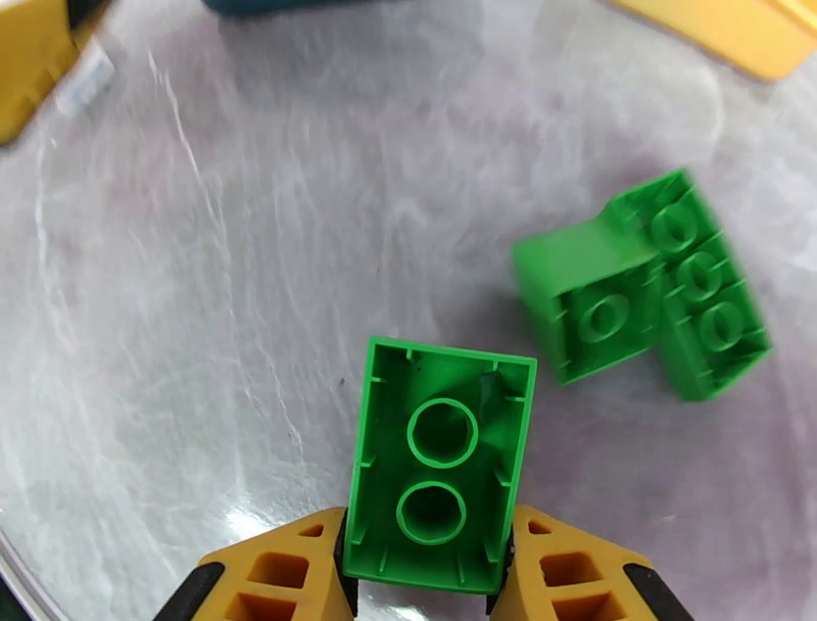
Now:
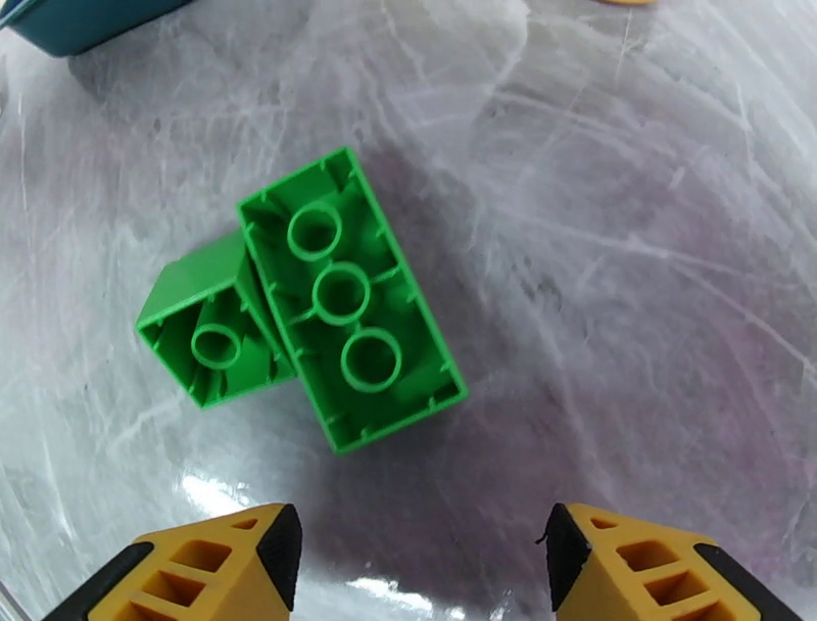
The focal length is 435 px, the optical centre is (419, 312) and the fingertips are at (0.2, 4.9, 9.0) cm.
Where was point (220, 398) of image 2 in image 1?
[587, 372]
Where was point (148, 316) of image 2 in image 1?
[563, 282]
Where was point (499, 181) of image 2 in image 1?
[731, 209]
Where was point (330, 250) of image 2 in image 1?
[690, 242]
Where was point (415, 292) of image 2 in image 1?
[742, 278]
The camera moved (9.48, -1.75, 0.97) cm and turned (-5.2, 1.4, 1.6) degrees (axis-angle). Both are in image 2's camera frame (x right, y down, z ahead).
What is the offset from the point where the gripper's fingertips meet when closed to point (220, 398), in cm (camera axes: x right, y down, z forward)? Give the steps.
Match in image 1: (587, 372)
Lens distortion: too large to triangulate
Estimated depth: about 10.3 cm
Right of the camera: about -5.2 cm
Down from the camera: about 2.2 cm
Offset = (right, down, depth) - fingertips = (-5.2, 2.2, 10.3) - (0.2, 4.9, 9.0) = (-5.4, -2.7, 1.3) cm
Would closing now pinch that exact spot? no
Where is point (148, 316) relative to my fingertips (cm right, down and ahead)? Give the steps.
Match in image 1: (563, 282)
Lens distortion: too large to triangulate
Estimated depth: about 8.5 cm
Right of the camera: about -6.3 cm
Down from the camera: about 0.1 cm
Offset = (right, down, depth) - fingertips = (-6.3, 0.1, 8.5) - (0.2, 4.9, 9.0) = (-6.5, -4.8, -0.5) cm
Would closing now pinch that exact spot? no
